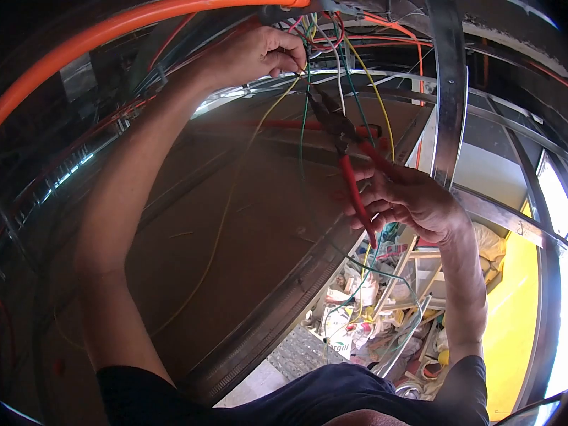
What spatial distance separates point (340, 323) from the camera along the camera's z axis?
2.587 metres

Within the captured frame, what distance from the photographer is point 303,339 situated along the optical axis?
1482mm

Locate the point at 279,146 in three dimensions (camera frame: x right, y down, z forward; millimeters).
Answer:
(-11, -151, 479)

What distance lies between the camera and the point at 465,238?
0.196 m

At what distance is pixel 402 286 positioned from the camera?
2.391 metres

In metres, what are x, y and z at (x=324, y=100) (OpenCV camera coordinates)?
(0.049, -0.136, 0.235)

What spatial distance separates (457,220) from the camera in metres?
0.188

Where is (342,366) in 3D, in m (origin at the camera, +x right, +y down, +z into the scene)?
(0.148, 0.383, 0.434)

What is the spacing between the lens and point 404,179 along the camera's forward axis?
0.221 m

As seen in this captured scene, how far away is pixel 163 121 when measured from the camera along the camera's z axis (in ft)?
0.571

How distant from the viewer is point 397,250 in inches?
108.47

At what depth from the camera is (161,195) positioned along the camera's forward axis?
50.8 centimetres
